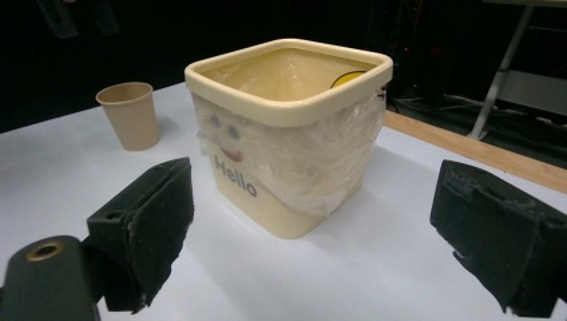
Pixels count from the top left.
For the cup to end up at the tub near column 288, row 134, does it shift right or left?
right
Which way does the tub near column 288, row 134 need to move relative to the camera to reach the cup, farther or closer?
farther
